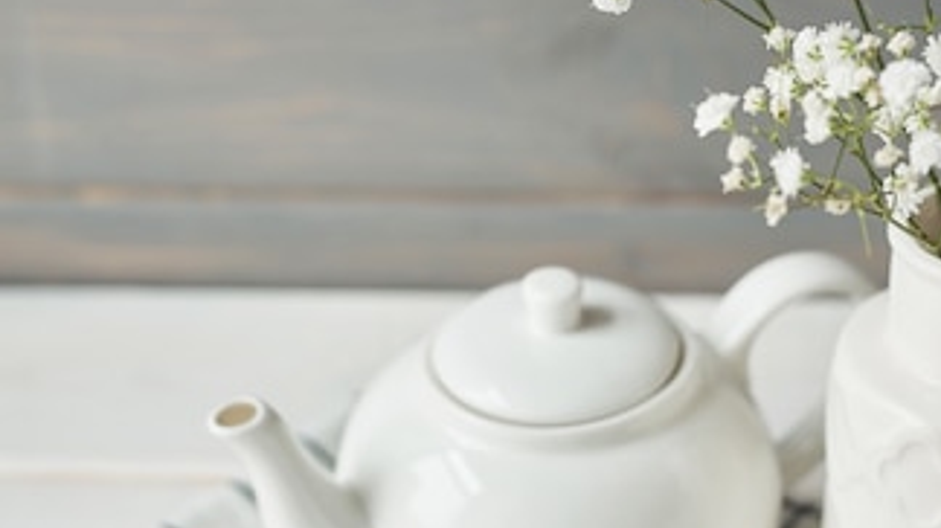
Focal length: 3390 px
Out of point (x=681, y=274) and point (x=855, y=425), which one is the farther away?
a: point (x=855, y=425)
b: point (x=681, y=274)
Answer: b
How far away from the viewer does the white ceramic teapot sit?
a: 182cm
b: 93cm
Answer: b
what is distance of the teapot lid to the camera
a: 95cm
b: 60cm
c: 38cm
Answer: a
